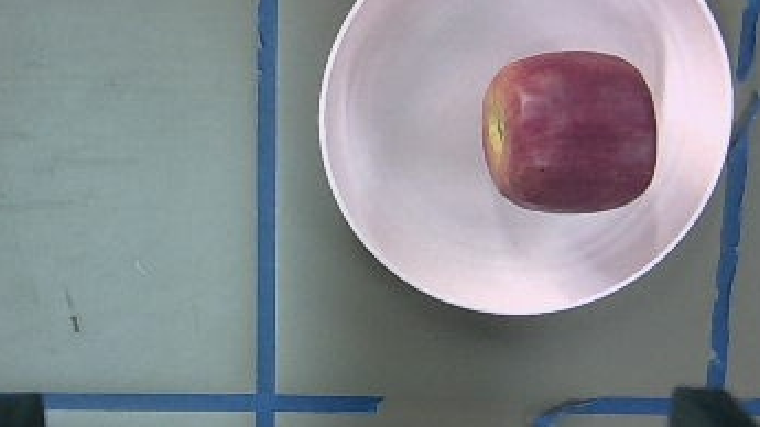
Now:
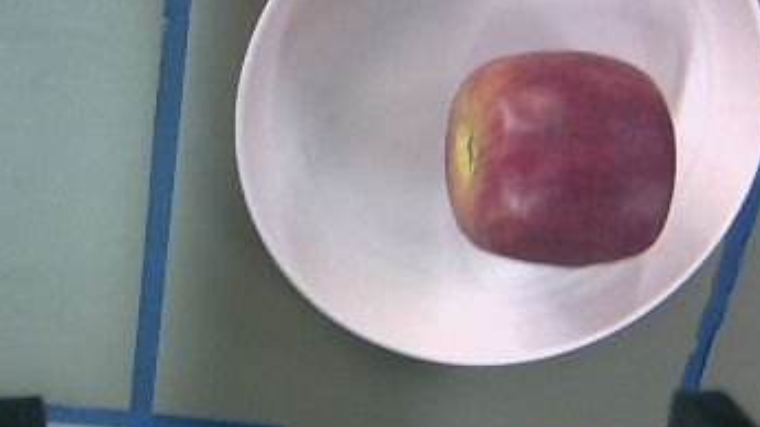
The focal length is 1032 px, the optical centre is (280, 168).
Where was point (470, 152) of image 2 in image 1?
[500, 131]
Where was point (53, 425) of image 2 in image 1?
[196, 414]
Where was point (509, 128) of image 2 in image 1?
[525, 102]
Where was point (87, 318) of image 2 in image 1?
[216, 317]
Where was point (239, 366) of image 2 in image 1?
[341, 348]
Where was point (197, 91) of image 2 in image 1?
[287, 123]
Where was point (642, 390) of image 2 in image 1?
[676, 339]
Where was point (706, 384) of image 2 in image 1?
[729, 328]
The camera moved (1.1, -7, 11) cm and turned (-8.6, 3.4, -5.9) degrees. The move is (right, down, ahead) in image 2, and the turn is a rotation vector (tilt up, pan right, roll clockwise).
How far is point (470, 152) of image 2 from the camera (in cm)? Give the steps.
Same point in image 1: (500, 131)
Lens distortion: small
Without the rotation = (500, 131) rotated by (8.6, -3.4, 5.9) degrees = (450, -5)
Disparity in y = -5 - 152 = -157 px
Pixels from centre = -5 - 168 = -173 px
Depth = (focal length * move down - pixels from centre * move ahead) / disparity = (1032 * (-7) - (-173) * 11) / (-157) = (-7224 - (-1903)) / (-157) = -5321 / (-157) = 33.9 cm
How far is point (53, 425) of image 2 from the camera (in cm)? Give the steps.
Same point in image 1: (196, 414)
Lens distortion: small
Without the rotation = (196, 414) rotated by (8.6, -3.4, 5.9) degrees = (120, 243)
Disparity in y = 243 - 425 = -182 px
Pixels from centre = 243 - 168 = 75 px
Depth = (focal length * move down - pixels from centre * move ahead) / disparity = (1032 * (-7) - 75 * 11) / (-182) = (-7224 - 825) / (-182) = -8049 / (-182) = 44.2 cm
